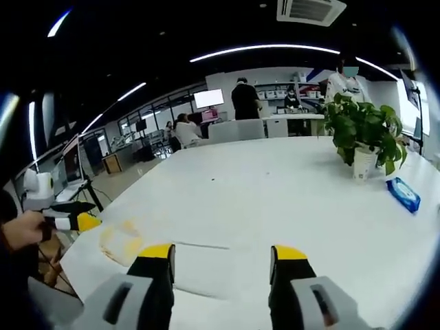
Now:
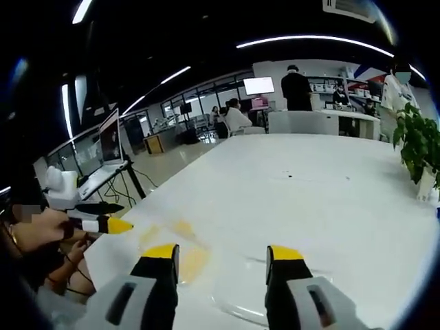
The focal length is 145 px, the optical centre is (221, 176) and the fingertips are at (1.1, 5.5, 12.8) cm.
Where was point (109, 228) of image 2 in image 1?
[79, 225]
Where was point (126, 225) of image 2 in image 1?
[95, 221]
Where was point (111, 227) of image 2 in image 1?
[80, 223]
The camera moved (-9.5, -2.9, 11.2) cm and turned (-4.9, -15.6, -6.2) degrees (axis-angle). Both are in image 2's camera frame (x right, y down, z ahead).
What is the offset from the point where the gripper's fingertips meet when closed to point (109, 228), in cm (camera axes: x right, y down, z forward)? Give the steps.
Same point in image 1: (79, 225)
Lens distortion: significant, but it mostly cancels in the depth
Without the rotation = (79, 225) rotated by (4.9, 15.6, 6.2) degrees = (140, 193)
Disparity in y = 193 - 228 = -35 px
Pixels from centre = 193 - 176 = 17 px
Depth = (focal length * move down - pixels from centre * move ahead) / disparity = (145 * (-2.9) - 17 * 11.2) / (-35) = (-420.5 - 190.4) / (-35) = -610.9 / (-35) = 17.5 cm
Right of the camera: about -18.4 cm
Down from the camera: about 8.6 cm
From the fingertips = (right, down, depth) - fingertips = (-18.4, 8.6, 17.5) - (1.1, 5.5, 12.8) = (-19.5, 3.1, 4.7) cm
Between the fingers? no
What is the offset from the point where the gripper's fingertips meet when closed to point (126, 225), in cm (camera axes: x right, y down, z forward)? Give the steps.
Same point in image 1: (95, 221)
Lens distortion: too large to triangulate
Depth: about 20.4 cm
Right of the camera: about -16.6 cm
Down from the camera: about 8.7 cm
From the fingertips = (right, down, depth) - fingertips = (-16.6, 8.7, 20.4) - (1.1, 5.5, 12.8) = (-17.7, 3.2, 7.6) cm
Between the fingers? no
